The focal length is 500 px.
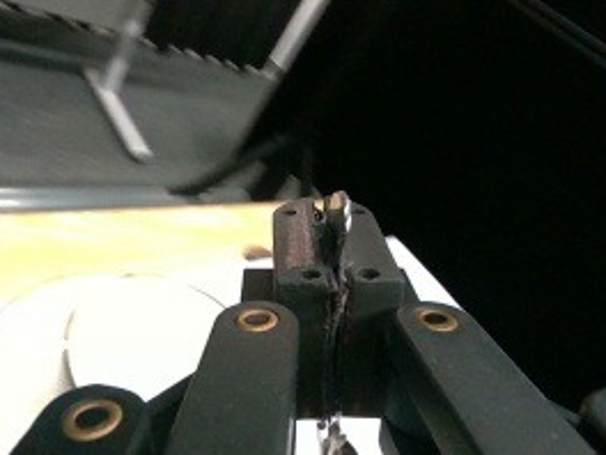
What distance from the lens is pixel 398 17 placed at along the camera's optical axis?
4.632 feet

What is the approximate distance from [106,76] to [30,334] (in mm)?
1621

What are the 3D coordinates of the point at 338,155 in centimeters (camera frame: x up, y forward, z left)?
(22.4, 156.1, -10.7)

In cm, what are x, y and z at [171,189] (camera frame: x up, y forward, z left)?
(12.1, 157.3, 42.5)

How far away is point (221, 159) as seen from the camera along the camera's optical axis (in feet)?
6.21

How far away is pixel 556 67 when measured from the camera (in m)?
1.18

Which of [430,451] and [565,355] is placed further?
[565,355]

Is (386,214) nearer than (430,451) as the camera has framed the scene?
No

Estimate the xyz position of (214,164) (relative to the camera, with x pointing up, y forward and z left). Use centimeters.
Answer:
(23.6, 184.7, 33.3)

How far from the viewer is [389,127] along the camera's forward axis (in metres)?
1.45

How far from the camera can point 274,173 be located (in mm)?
1665

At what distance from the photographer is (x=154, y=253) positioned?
445 millimetres

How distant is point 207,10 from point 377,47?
1200 millimetres

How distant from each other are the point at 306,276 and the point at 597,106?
49.24 inches

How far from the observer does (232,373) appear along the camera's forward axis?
6.2 cm

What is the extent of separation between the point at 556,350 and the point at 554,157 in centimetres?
43.3

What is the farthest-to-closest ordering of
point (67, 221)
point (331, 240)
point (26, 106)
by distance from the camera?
point (26, 106), point (67, 221), point (331, 240)

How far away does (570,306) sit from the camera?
3.668 ft

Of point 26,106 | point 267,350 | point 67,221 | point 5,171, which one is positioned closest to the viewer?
point 267,350

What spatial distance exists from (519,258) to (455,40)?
587 millimetres

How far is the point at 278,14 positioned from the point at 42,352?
2.60m

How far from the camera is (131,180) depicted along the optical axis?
59.38 inches
